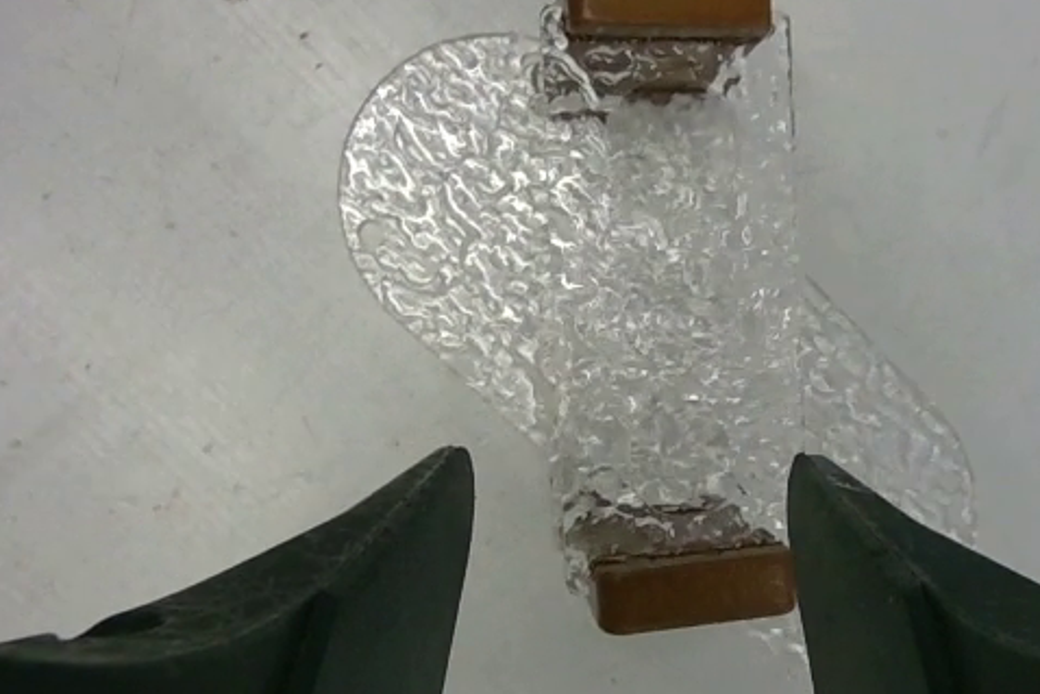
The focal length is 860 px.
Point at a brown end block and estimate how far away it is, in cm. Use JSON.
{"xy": [640, 595], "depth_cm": 24.1}
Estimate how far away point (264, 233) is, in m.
0.296
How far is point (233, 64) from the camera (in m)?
0.292
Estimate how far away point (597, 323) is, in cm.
31.7
